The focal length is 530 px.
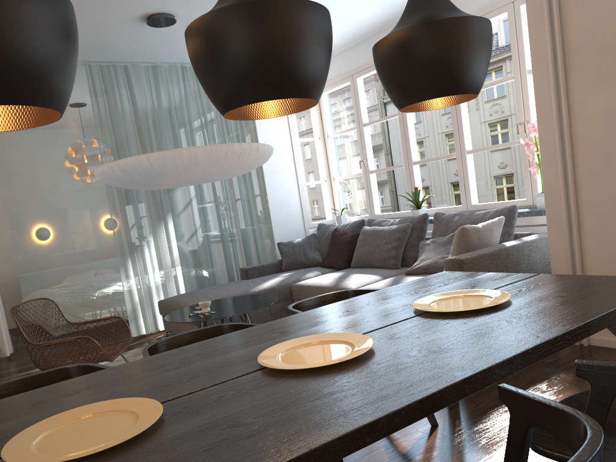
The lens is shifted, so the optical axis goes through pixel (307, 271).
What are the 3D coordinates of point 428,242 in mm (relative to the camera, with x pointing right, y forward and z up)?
(1004, 4452, 237)

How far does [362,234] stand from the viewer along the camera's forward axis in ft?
17.1

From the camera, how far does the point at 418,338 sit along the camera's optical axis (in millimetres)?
1615

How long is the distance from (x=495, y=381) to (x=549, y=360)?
6.92ft

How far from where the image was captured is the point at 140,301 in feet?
17.8

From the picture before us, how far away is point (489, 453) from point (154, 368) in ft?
4.62

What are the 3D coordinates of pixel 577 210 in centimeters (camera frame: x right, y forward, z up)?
(163, 322, 36)

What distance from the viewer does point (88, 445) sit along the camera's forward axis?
1.18 meters

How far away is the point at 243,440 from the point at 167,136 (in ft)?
16.3

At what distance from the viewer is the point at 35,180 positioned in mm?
4866

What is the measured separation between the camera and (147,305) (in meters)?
5.46

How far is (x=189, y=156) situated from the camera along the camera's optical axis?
3.77 meters

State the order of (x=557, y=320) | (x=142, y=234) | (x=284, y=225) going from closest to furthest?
(x=557, y=320) < (x=142, y=234) < (x=284, y=225)

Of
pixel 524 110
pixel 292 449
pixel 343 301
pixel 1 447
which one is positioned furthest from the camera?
pixel 524 110

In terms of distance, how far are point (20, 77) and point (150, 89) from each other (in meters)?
4.76

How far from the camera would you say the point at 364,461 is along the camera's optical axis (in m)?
2.30

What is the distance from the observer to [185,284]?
569 centimetres

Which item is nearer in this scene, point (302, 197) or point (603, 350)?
point (603, 350)

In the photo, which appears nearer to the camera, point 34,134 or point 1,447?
point 1,447

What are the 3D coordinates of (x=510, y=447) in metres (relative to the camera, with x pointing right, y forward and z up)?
(0.45, 1.19, -0.40)

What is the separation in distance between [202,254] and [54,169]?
1.65 m

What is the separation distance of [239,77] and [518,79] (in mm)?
3730

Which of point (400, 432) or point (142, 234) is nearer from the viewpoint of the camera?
point (400, 432)
